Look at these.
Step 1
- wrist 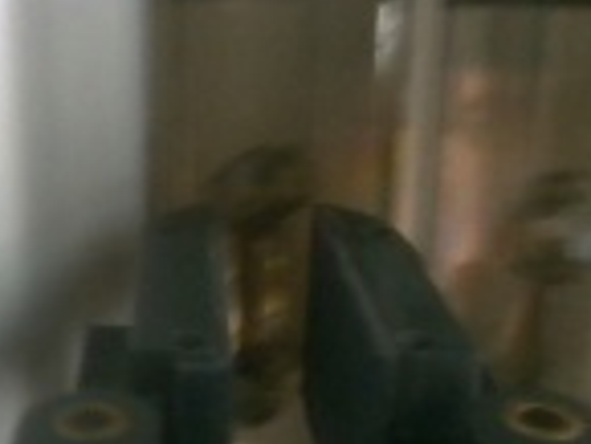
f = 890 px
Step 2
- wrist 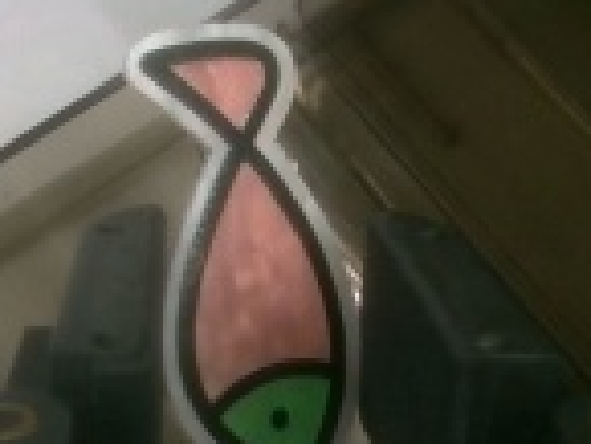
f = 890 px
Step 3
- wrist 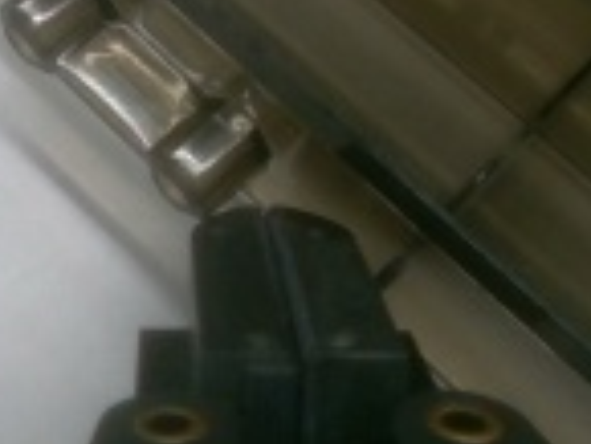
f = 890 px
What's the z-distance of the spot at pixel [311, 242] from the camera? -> 90 millimeters
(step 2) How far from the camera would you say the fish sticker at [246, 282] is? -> 92 millimeters
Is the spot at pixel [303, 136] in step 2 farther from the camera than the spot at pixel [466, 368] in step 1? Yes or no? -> Yes
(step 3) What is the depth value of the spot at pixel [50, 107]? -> 108 millimeters
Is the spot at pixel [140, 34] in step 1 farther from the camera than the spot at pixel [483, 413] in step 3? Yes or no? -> Yes
